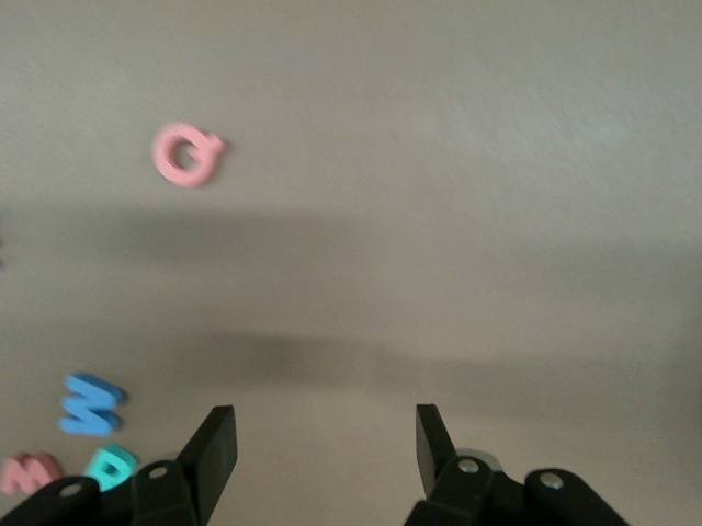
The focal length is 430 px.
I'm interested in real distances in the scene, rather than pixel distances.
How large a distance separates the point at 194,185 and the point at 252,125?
48 millimetres

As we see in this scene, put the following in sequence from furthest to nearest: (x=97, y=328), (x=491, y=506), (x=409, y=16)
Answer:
(x=97, y=328) → (x=409, y=16) → (x=491, y=506)

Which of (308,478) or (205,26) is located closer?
(205,26)

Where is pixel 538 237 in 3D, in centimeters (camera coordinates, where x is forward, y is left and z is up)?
(24.1, -10.5, 1.6)

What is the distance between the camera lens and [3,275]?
0.257 meters

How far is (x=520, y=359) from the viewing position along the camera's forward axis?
25.5 cm

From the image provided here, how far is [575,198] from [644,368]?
113 millimetres

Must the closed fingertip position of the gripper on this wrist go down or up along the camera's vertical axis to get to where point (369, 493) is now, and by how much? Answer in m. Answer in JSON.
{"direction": "down", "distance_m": 0.090}

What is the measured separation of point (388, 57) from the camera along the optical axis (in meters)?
0.227

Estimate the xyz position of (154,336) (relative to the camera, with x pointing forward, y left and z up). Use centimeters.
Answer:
(26.1, 12.3, -4.5)

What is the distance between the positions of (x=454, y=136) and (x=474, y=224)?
1.97 inches

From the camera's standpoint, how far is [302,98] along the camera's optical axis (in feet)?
0.761

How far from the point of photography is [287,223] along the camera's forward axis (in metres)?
0.245

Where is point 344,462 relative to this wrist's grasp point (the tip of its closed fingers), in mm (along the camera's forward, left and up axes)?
(108, -5, -68)

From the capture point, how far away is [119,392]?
26.7 cm

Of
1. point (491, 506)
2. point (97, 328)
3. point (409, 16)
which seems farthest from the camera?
point (97, 328)

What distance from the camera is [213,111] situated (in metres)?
0.235

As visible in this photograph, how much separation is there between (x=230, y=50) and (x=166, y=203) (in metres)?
0.092

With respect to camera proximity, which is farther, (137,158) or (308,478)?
(308,478)

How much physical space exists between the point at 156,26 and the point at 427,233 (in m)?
0.186

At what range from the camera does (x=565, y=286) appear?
0.246 m

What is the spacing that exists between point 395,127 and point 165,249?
151mm

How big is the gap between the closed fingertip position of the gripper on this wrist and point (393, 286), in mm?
103

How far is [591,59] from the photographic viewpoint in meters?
0.223

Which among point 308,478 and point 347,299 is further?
point 308,478

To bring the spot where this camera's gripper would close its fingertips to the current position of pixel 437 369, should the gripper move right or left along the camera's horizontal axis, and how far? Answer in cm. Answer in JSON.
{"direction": "right", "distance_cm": 6.2}

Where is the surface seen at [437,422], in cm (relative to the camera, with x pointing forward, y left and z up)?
(13.7, -2.7, -5.1)
